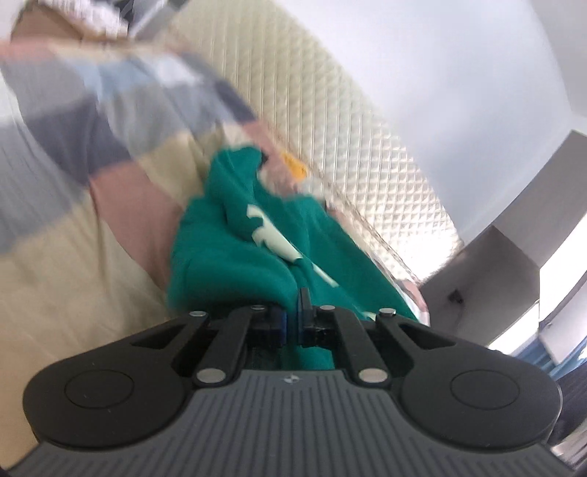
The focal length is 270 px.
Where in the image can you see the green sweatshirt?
(235, 253)

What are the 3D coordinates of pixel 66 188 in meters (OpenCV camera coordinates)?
(-0.279, -0.052, 0.247)

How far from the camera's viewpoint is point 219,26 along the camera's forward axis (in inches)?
31.21

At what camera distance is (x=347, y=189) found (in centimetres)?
113.8

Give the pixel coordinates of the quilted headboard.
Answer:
(367,139)

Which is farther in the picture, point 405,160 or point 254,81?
point 405,160

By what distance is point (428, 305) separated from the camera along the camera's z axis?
161.7cm

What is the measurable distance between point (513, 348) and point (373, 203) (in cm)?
159.1

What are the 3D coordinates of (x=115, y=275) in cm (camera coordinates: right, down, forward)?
(-19.5, 4.9, 25.2)

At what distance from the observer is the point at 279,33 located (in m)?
0.839

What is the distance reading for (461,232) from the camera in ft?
4.767

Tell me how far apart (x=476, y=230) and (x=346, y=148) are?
1067mm

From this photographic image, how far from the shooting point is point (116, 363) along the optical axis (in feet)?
0.185

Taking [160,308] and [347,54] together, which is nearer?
[160,308]

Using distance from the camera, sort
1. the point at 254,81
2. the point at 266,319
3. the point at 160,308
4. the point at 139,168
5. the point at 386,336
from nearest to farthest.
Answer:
the point at 386,336 < the point at 266,319 < the point at 160,308 < the point at 139,168 < the point at 254,81

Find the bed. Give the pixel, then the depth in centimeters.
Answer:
[73, 286], 20.0 centimeters

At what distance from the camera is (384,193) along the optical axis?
1.168 metres

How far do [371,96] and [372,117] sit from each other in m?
0.144

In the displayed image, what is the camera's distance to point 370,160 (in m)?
1.097

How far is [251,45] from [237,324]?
3.461 ft
